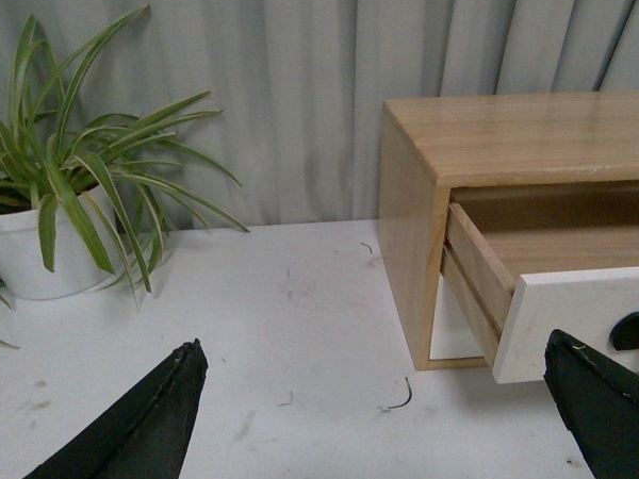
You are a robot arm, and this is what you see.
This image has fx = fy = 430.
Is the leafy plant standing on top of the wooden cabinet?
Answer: No, it is not.
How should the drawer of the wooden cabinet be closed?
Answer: Push its front panel gently inward.
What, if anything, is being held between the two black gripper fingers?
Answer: Nothing.
Give the depth of the drawer at (579, 314) relative to the camera. Reply in plain English.
Answer: The depth is 223 mm.
Along the viewing direction, how far away is the surface at (67, 185)? Reply in plain English.
Answer: Its depth is about 442 mm.
